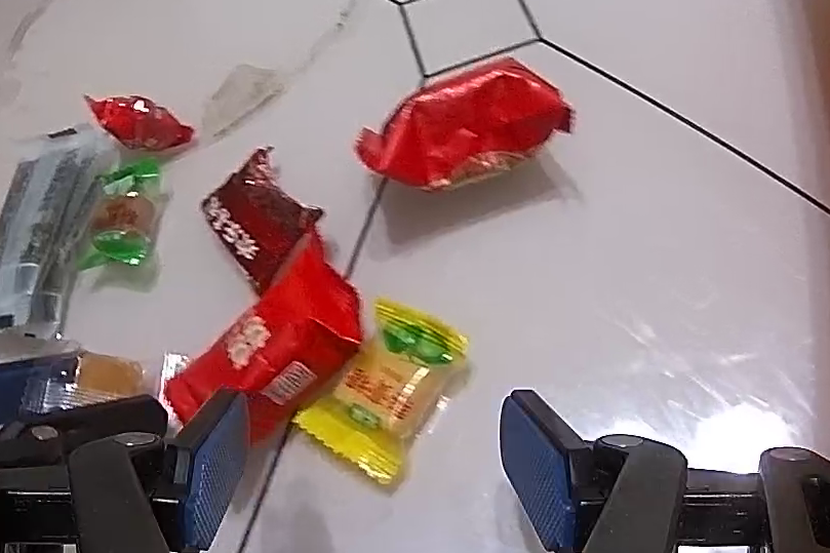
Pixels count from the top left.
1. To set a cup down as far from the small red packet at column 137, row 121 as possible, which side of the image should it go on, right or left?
right
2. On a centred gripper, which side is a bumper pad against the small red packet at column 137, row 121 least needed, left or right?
right
